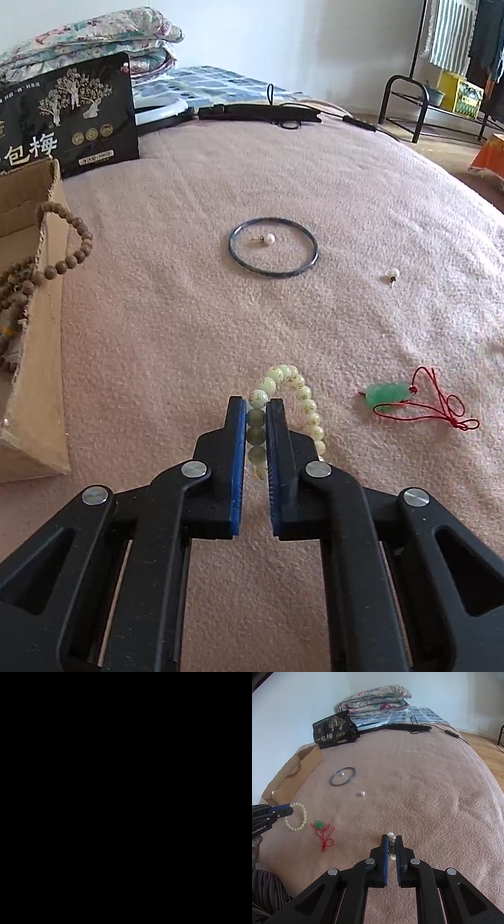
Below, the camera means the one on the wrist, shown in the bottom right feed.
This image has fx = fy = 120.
Is the point at (372, 705) located more distant from the camera compared to the point at (397, 909)?
Yes.

is the point at (469, 771) nearer to camera compared to the point at (369, 831)
No.

distance from camera to the point at (433, 760)? (in inches) No need to be exact. Number only.
11

